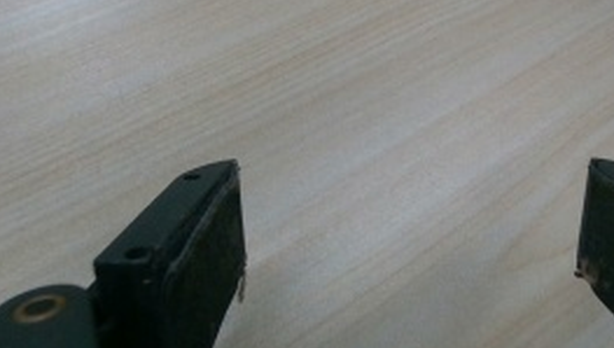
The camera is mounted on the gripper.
> Depth of the point at column 542, row 258 from the viewer? Give it in cm. Roughly is fine.
12 cm
> Depth reading at the point at column 281, row 304? Give it in cm. Roughly is fine.
12 cm
> closer one? the point at column 127, row 295 / the point at column 253, row 185
The point at column 127, row 295
